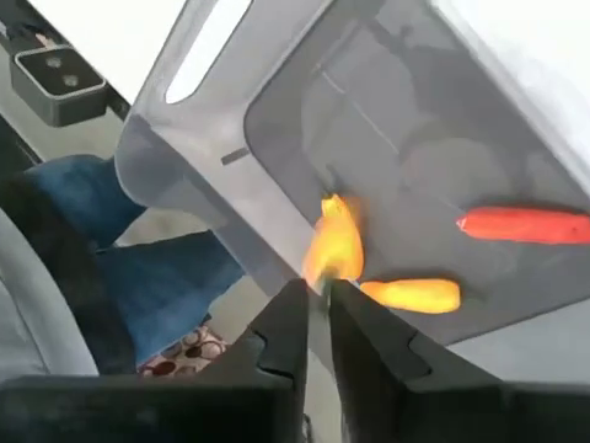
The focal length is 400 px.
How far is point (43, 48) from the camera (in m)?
0.273
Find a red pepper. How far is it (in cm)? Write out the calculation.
Location: (523, 225)
Edge pixels: (532, 241), (535, 210)
Size in pixels = √((535 - 532)² + (241 - 210)²) = 31 px
Real size ≈ 1.3 cm
Depth = focal length × real size / size in pixels = 400 × 1.3 / 31 = 16.8 cm
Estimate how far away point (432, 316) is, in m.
0.225
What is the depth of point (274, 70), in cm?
20.9
